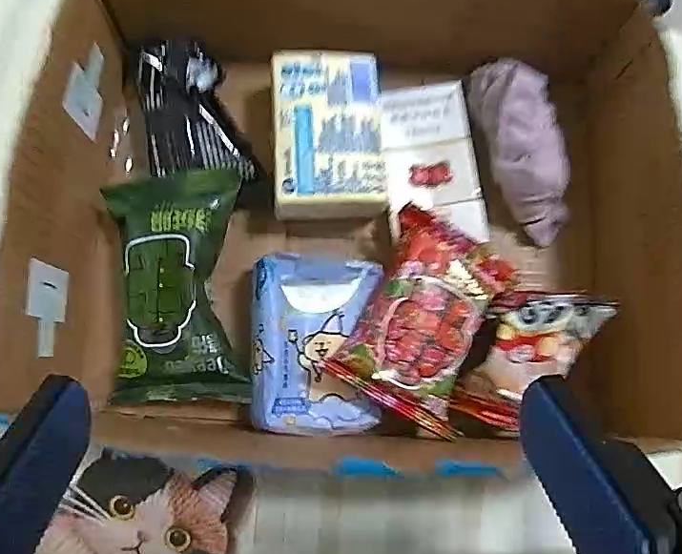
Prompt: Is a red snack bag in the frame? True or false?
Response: True.

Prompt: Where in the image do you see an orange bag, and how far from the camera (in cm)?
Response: (537, 340), 29 centimetres

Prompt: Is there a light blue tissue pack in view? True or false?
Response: True.

